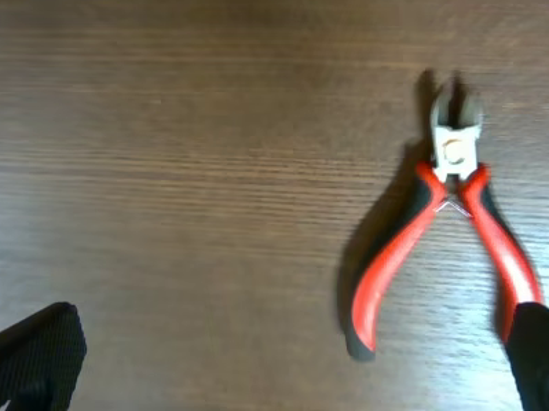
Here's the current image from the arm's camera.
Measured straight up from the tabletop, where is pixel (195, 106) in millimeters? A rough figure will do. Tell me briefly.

Its height is 0 mm.

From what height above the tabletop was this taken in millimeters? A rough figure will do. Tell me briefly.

It's 163 mm up.

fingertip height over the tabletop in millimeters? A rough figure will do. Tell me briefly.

The drop is 80 mm.

